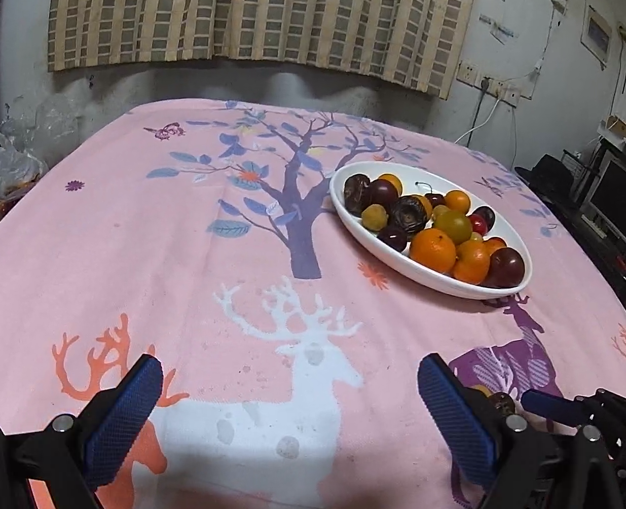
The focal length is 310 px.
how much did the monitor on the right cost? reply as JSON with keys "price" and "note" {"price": null, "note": "can't tell the price from a photo"}
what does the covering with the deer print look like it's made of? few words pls thin fabric or cloth
How far is the point at (284, 254) from where the picture was taken? Answer in metres. 0.275 m.
Between the point at (440, 182) and the pink tablecloth at (193, 252), which is nearer the lens? The pink tablecloth at (193, 252).
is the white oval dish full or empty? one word Full
Could you estimate how far the point at (200, 263) is from the camera? Answer in metres. 0.242 m.
